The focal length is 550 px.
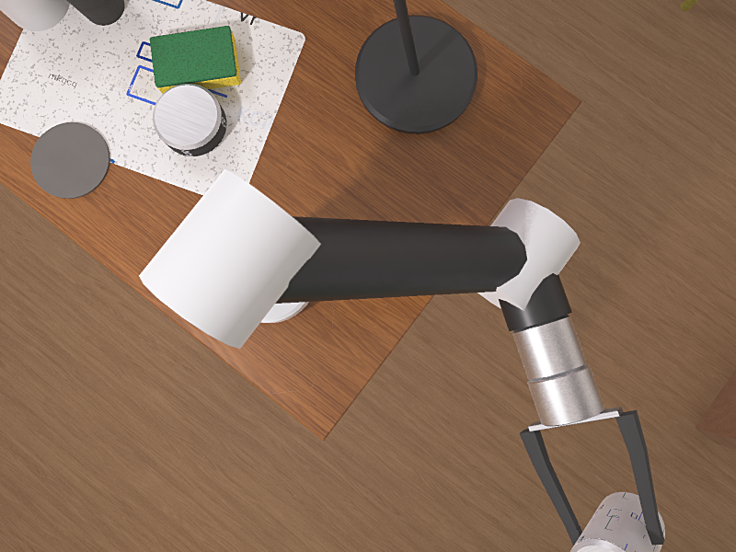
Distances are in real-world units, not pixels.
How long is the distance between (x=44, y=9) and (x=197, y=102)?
0.772 feet

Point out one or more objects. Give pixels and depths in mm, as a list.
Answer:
- can [189,120]: 677 mm
- sponge [195,59]: 691 mm
- coaster [70,160]: 704 mm

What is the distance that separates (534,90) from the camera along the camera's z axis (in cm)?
71.6

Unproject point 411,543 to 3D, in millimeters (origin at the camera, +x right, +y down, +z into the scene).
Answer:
(120, 733, 1512)

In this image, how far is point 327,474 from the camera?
1.533 m

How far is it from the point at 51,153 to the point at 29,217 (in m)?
1.086

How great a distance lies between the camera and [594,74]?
1.659m

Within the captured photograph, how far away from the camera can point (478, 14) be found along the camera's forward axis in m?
1.682

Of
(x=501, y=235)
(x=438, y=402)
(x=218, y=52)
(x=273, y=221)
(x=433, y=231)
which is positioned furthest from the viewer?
(x=438, y=402)

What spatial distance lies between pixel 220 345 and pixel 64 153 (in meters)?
0.319

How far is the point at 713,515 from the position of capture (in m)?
1.517

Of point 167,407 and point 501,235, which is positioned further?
point 167,407

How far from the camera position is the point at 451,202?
0.700 metres

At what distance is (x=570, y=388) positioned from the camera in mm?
535

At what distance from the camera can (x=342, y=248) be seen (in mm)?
417

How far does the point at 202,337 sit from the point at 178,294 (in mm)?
345

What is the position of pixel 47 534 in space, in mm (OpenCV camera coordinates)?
(-883, 711, 1519)

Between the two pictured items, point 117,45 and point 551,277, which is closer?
point 551,277
